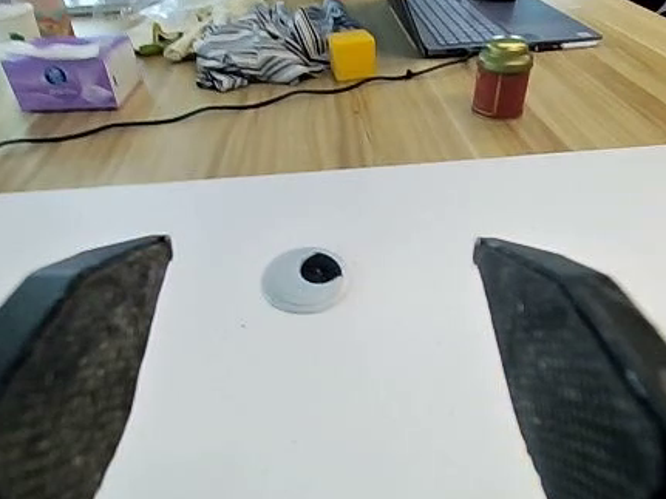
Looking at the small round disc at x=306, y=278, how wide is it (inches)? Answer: The physical width of the small round disc at x=306, y=278 comes out to 2.2 inches.
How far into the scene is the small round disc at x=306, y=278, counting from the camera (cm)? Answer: In this image, the depth of the small round disc at x=306, y=278 is roughly 31.5 centimetres.
